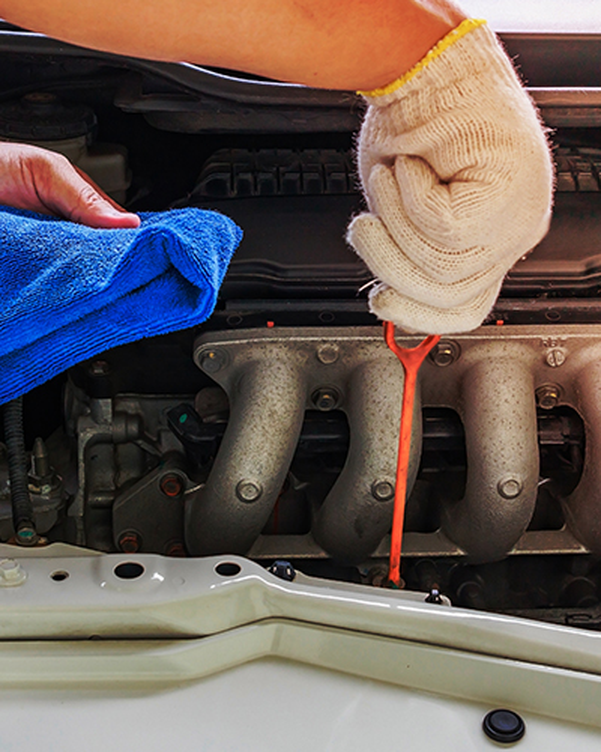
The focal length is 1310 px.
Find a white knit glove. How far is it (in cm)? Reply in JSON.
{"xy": [449, 185], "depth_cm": 70.5}
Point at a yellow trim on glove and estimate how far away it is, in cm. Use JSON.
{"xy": [428, 56], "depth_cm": 67.4}
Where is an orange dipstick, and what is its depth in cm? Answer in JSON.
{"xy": [403, 439], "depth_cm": 86.1}
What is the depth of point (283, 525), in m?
1.030
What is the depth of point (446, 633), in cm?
76.2
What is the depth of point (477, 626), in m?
0.757
